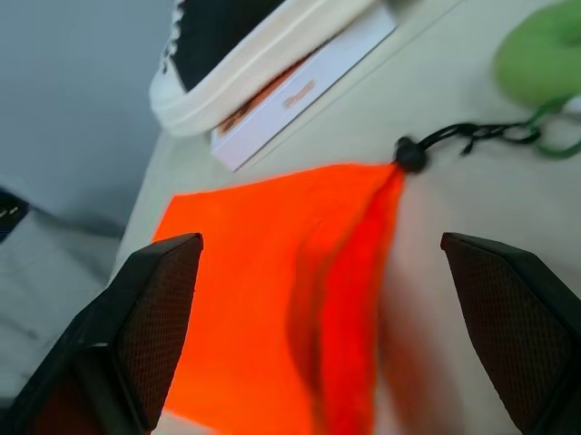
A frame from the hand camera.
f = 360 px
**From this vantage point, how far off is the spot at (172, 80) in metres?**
0.318 metres.

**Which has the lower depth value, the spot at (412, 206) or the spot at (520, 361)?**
The spot at (520, 361).

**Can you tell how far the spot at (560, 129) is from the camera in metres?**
Approximately 0.131 metres.

